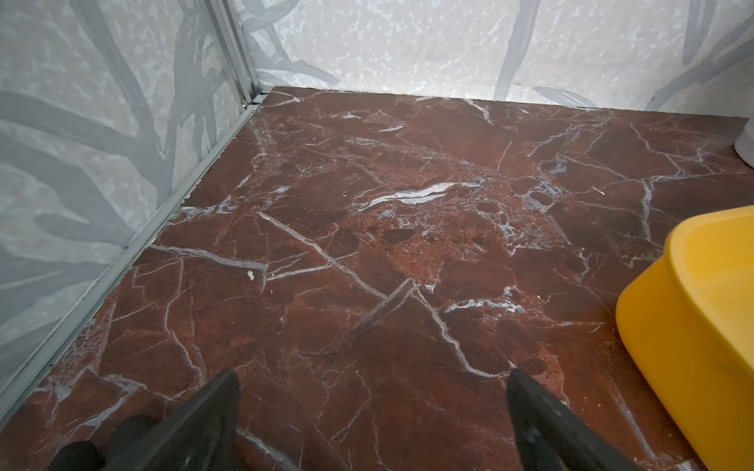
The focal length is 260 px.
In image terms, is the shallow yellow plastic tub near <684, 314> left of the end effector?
nope
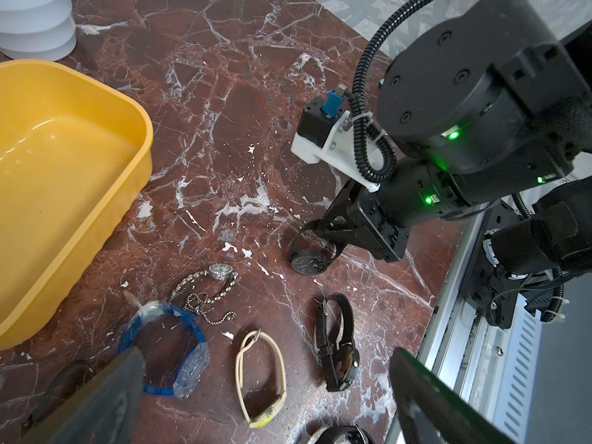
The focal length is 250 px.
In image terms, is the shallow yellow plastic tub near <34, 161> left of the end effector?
yep
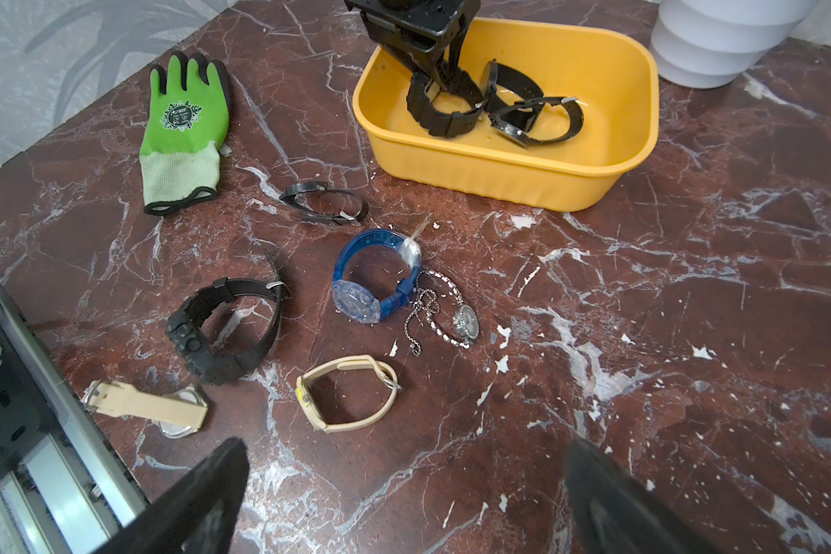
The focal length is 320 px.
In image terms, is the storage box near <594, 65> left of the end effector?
nope
